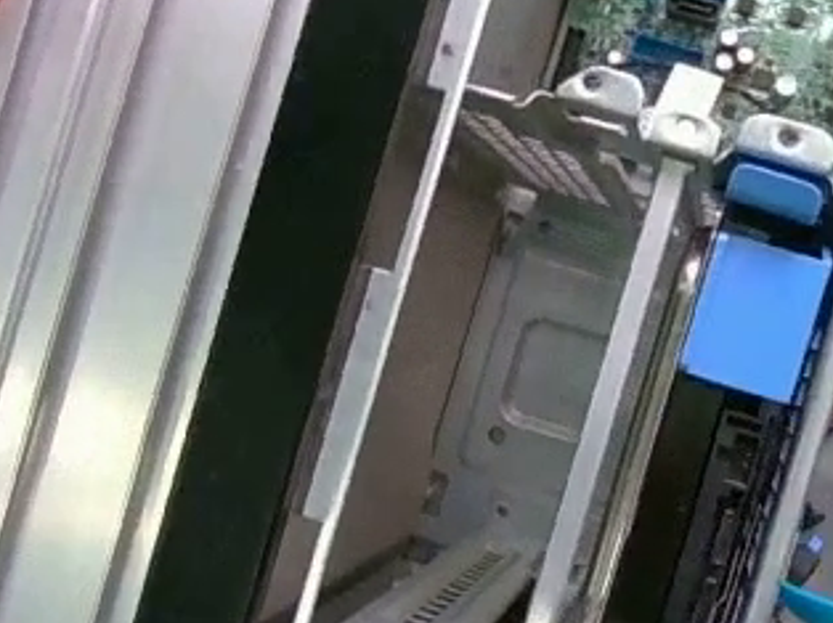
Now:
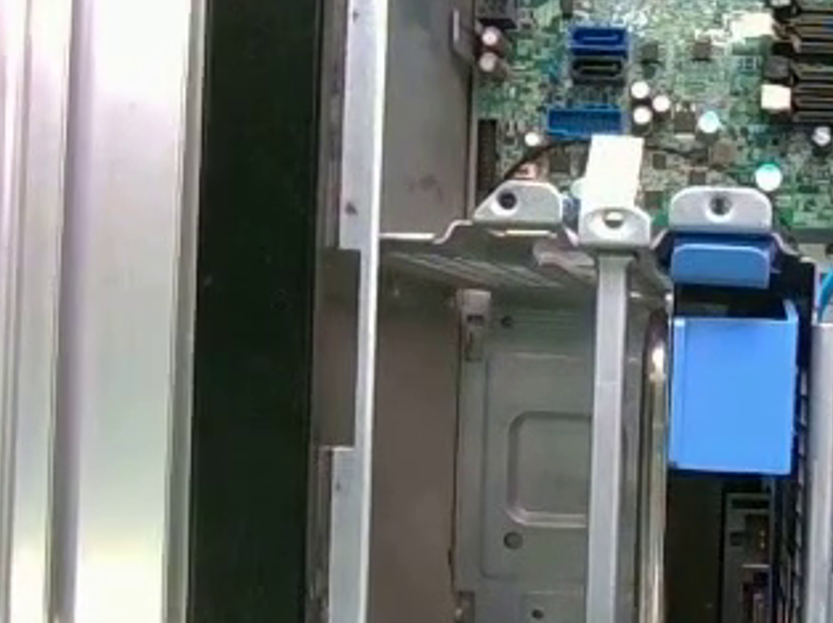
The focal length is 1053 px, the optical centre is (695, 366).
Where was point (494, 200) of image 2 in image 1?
[579, 80]
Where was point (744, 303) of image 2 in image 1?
[786, 236]
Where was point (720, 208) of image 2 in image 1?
[788, 140]
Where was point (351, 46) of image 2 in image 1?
out of view
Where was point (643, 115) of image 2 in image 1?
[725, 62]
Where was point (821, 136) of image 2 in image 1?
out of view
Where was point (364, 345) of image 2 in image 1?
[426, 181]
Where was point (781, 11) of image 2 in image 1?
out of view
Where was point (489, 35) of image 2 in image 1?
out of view
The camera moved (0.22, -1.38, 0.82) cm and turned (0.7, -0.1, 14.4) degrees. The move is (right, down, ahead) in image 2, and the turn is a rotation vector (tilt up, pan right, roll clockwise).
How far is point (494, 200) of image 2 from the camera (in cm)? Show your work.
Same point in image 1: (579, 80)
Lens distortion: small
With the camera's turn undone = (579, 80) rotated by (-0.7, 0.1, -14.4) degrees = (516, 131)
Parallax in y = 131 − 200 = -69 px
Pixels from centre = 131 − 366 = -235 px
Depth = (focal length × move down − pixels from centre × move ahead) ÷ parallax = (1053 × (-1.38) − (-235) × 0.82) ÷ (-69) = (-1453.14 − (-192.7)) ÷ (-69) = -1260.44 ÷ (-69) = 18.3 cm
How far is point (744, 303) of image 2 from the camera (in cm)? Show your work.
Same point in image 1: (786, 236)
Lens distortion: small
With the camera's turn undone = (786, 236) rotated by (-0.7, 0.1, -14.4) degrees = (754, 230)
Parallax in y = 230 − 303 = -73 px
Pixels from centre = 230 − 366 = -136 px
Depth = (focal length × move down − pixels from centre × move ahead) ÷ parallax = (1053 × (-1.38) − (-136) × 0.82) ÷ (-73) = (-1453.14 − (-111.52)) ÷ (-73) = -1341.62 ÷ (-73) = 18.4 cm
